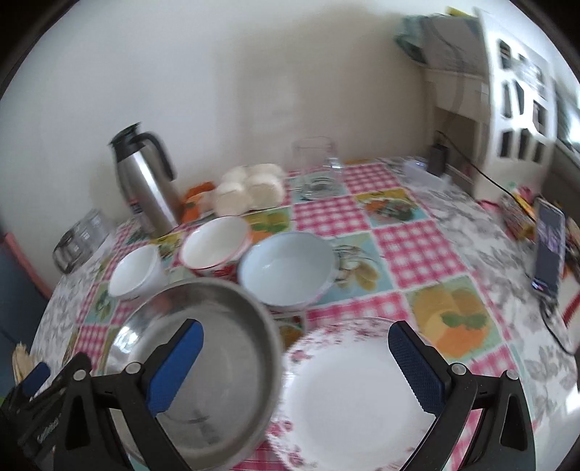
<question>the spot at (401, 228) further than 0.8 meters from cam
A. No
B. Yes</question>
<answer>A</answer>
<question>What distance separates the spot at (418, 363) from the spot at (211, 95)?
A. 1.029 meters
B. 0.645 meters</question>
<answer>B</answer>
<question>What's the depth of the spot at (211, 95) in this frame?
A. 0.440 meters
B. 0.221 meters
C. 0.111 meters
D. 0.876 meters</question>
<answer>A</answer>
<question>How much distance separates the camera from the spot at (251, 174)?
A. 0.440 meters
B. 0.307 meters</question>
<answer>A</answer>
